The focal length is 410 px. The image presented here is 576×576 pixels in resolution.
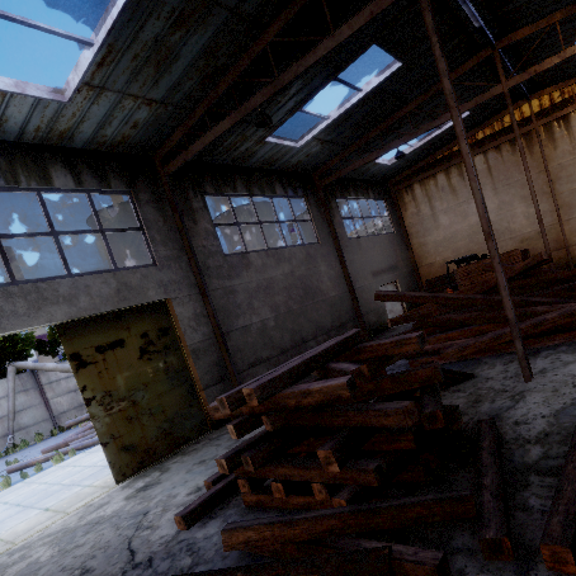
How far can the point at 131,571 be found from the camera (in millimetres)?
5203

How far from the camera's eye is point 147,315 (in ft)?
36.3

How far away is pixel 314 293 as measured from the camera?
53.7ft

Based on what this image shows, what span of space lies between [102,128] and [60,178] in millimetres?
1520

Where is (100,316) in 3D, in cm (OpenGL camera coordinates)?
(-444, -75, -1018)

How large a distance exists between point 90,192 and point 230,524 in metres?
9.16

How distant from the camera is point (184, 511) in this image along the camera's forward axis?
597cm

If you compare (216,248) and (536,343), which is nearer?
(536,343)

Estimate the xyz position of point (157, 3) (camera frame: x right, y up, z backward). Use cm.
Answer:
(-219, 486, -790)

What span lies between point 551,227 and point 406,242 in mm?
7699

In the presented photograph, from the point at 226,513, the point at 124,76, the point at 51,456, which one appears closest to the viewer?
the point at 226,513

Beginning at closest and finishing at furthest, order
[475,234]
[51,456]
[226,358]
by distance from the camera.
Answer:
[226,358]
[51,456]
[475,234]

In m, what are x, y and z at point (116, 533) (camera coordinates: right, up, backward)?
(-2.84, -4.09, -6.60)

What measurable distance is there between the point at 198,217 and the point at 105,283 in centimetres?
381

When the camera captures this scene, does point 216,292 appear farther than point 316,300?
No

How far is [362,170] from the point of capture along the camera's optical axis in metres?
20.9

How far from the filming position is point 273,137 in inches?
566

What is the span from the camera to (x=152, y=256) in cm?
1154

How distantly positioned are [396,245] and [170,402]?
55.0ft

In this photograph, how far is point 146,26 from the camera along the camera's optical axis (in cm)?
826

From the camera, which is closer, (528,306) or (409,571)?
(409,571)

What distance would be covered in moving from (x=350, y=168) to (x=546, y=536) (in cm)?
1607

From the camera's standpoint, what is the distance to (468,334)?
10610mm
